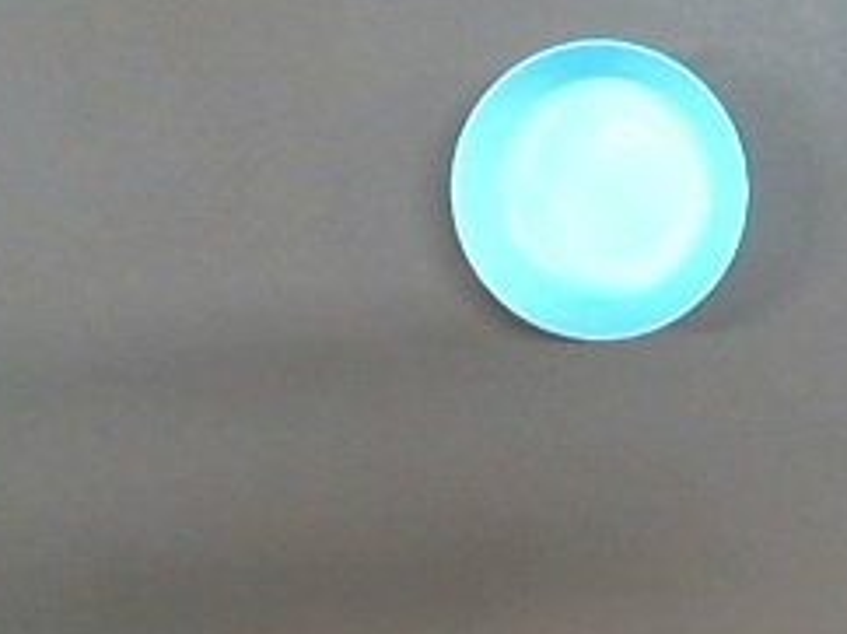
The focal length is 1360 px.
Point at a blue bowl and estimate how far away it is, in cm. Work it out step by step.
Location: (600, 190)
Endpoints: (449, 190), (750, 190)
Span in the image = 750 - 449 = 301 px
Actual span ≈ 12.5 cm
Depth = focal length · actual span / span in the image = 1360 · 12.5 / 301 = 56.5 cm
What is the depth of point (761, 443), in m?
0.609
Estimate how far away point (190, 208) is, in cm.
59.9
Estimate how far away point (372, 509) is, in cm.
62.4
